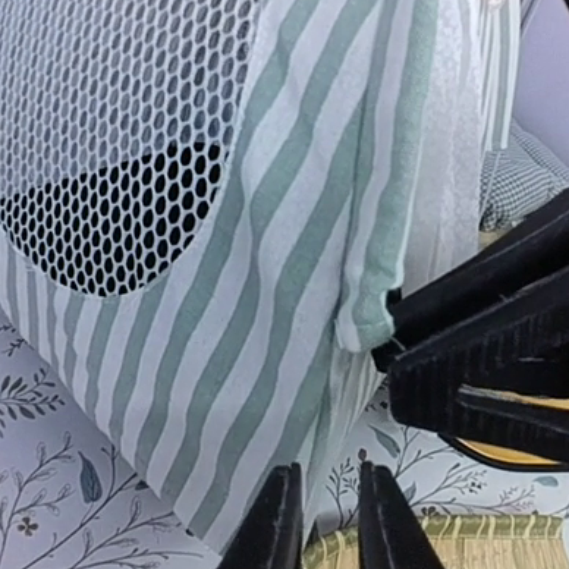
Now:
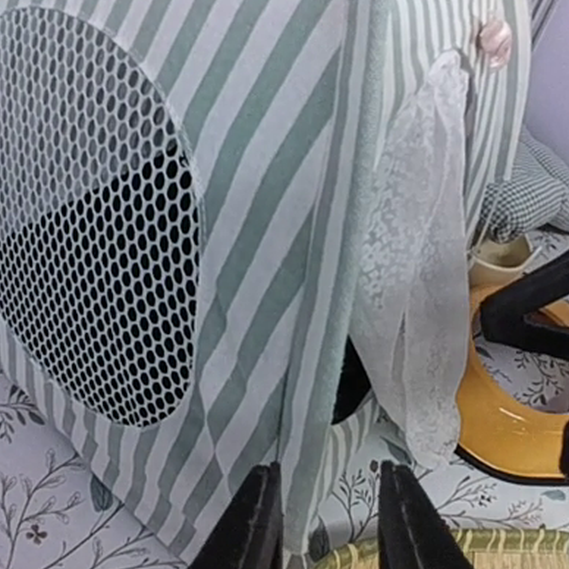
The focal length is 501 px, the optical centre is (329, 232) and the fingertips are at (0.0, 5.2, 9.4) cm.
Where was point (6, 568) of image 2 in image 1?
out of view
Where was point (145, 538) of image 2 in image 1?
[134, 529]
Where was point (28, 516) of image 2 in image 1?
[19, 509]
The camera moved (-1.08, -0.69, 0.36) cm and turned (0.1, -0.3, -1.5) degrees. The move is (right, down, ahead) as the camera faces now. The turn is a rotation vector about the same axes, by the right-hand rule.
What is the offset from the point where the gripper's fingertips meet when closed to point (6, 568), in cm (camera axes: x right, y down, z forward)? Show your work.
Same point in image 1: out of view, so can't triangulate
Depth by eye ≈ 19.7 cm
Right of the camera ≈ -18.3 cm
Down from the camera ≈ 19.0 cm
Offset = (right, down, depth) - fingertips = (-18.3, 19.0, 19.7) - (0.0, 5.2, 9.4) = (-18.3, 13.8, 10.3) cm
Would closing now pinch that exact spot? no
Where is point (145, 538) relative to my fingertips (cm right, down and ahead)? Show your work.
Same point in image 1: (134, 529)
Lens distortion: too large to triangulate
Depth by eye ≈ 24.4 cm
Right of the camera ≈ -10.9 cm
Down from the camera ≈ 18.1 cm
Offset = (right, down, depth) - fingertips = (-10.9, 18.1, 24.4) - (0.0, 5.2, 9.4) = (-10.9, 12.9, 15.0) cm
Would closing now pinch that exact spot? no
